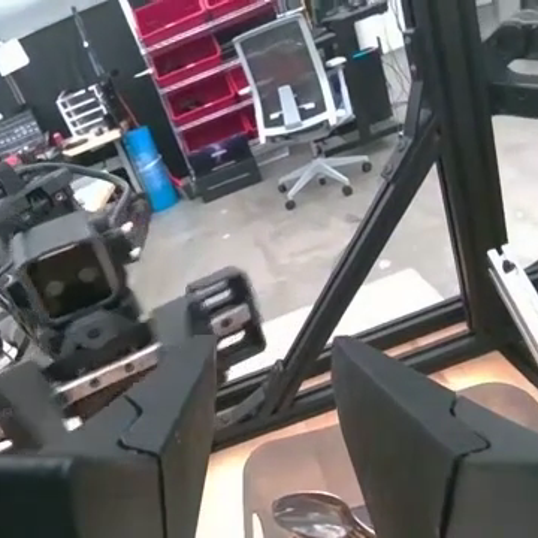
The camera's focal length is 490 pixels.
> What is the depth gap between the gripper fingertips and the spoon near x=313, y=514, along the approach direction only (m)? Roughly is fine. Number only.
0.14
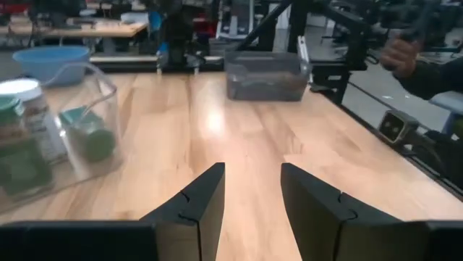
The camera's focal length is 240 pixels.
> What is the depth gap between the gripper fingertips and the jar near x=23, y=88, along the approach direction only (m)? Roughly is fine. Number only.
0.17
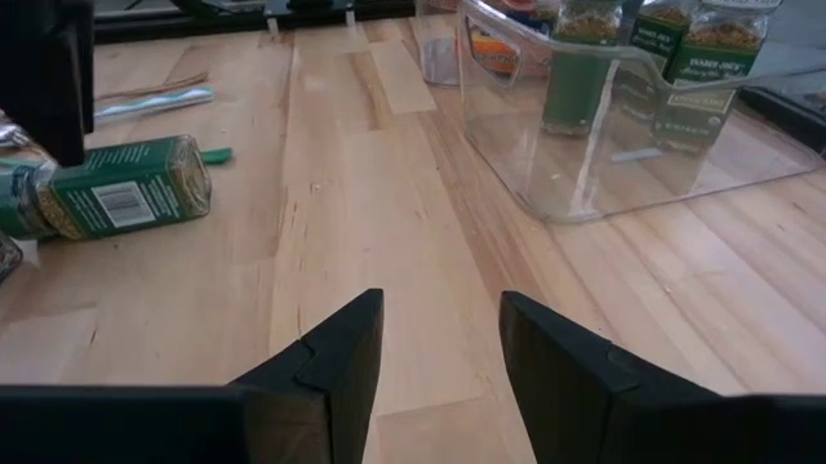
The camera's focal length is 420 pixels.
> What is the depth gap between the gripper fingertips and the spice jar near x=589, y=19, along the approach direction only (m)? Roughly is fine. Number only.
0.17
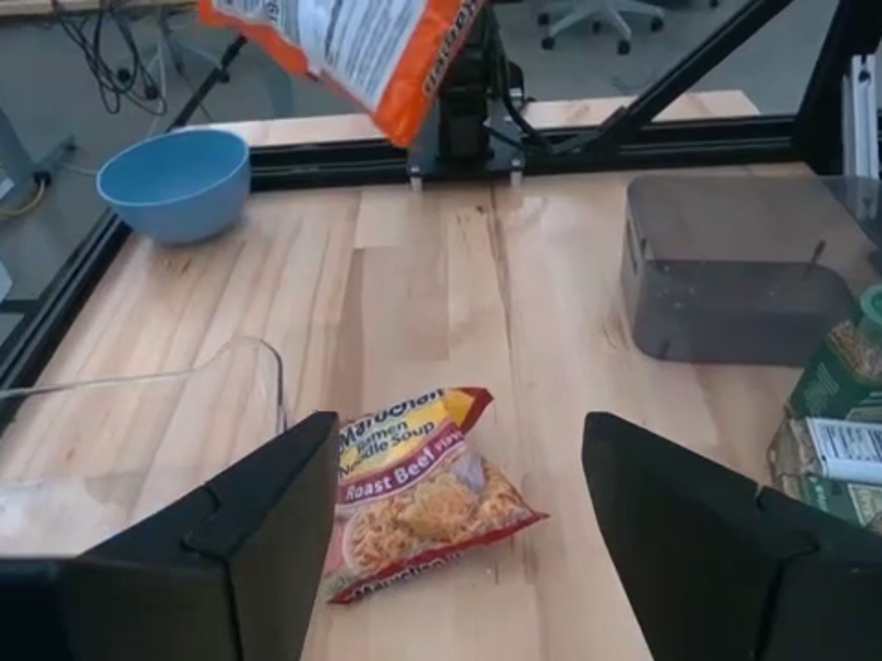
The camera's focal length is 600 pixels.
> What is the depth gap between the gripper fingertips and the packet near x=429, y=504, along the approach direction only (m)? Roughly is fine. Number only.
0.18
